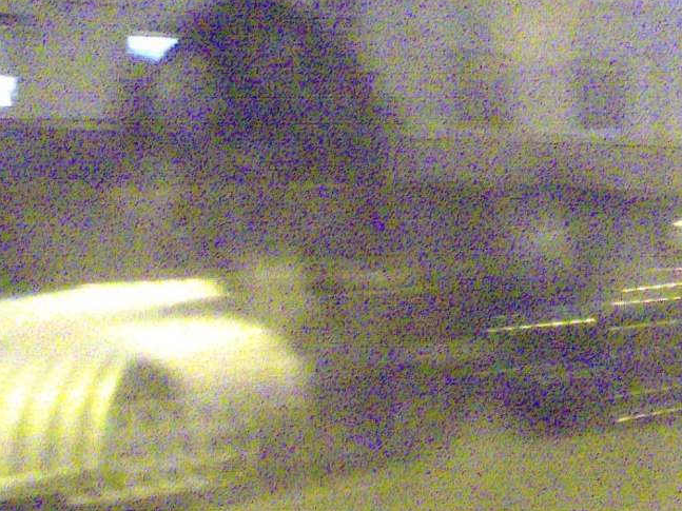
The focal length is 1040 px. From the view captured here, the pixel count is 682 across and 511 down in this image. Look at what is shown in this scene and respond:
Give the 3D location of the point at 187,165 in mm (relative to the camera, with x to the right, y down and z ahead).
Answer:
(-1893, -1068, 12732)

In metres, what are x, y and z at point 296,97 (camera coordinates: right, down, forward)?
(-0.56, -1.91, 12.93)

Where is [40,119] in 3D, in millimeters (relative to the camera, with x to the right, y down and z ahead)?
(-5051, -2208, 17332)

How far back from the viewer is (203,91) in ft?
42.0

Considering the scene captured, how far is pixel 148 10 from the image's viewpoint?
18.2 metres

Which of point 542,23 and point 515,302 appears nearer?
point 515,302

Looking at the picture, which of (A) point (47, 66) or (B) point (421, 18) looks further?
(B) point (421, 18)

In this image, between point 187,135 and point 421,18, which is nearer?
point 187,135

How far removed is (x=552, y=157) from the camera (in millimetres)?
23230

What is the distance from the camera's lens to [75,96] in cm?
1766

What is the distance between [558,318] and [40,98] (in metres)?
13.1

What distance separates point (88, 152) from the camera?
17.8 m

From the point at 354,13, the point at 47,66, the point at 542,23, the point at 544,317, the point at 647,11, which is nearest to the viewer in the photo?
the point at 544,317

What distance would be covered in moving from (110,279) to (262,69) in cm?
848

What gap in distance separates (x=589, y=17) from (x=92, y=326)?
20937 millimetres

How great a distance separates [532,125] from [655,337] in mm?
16873

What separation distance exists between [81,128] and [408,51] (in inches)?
275

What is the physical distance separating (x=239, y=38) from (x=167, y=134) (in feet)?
4.94

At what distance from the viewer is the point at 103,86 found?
58.7ft

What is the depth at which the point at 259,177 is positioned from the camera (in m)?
12.7

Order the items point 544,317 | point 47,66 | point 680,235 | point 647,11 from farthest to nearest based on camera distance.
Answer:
point 647,11
point 47,66
point 680,235
point 544,317

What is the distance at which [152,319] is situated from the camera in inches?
185

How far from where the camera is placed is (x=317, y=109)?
42.5 feet
